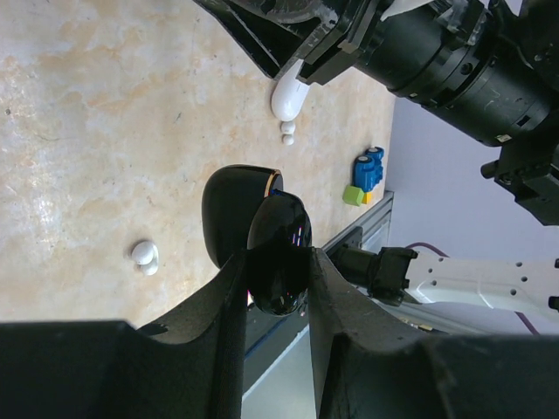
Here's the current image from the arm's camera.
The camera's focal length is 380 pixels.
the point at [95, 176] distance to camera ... 252 mm
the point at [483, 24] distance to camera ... 178 mm
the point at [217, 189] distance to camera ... 146 mm
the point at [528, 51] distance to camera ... 173 mm
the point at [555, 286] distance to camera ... 400 mm
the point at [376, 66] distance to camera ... 194 mm
